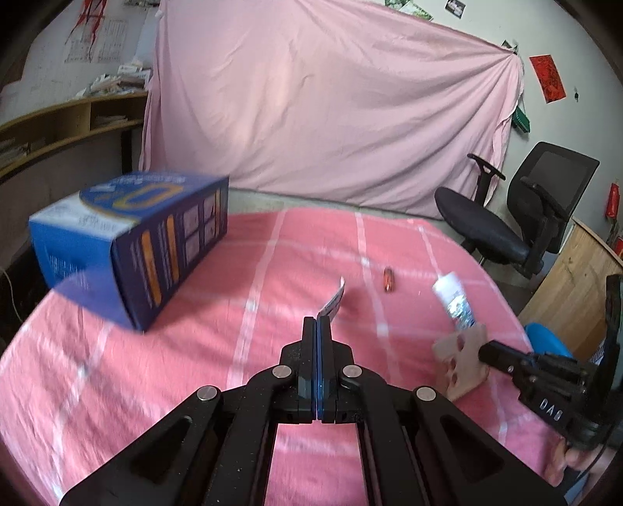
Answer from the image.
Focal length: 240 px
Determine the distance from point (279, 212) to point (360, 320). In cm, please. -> about 20.3 centimetres
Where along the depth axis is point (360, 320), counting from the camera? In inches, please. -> about 7.5 inches
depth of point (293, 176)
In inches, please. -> about 43.6 inches
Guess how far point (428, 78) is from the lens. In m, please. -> about 0.774 metres
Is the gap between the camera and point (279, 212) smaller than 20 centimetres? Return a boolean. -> false
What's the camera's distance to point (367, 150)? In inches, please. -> about 40.1 inches
